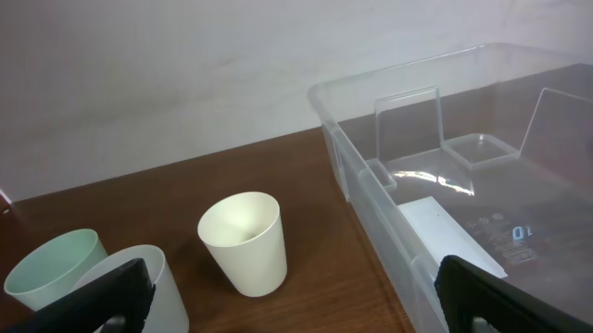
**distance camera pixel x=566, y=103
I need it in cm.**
Estimated at 32.4 centimeters.

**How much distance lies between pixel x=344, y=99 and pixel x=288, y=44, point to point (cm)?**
roughly 21.9 centimeters

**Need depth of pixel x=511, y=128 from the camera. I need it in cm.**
That's 40.9 centimeters.

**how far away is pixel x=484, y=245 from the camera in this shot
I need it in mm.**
Its depth is about 297 millimeters.

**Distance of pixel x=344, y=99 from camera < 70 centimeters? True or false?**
True.

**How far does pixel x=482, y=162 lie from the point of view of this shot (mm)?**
It's roughly 404 millimeters from the lens.

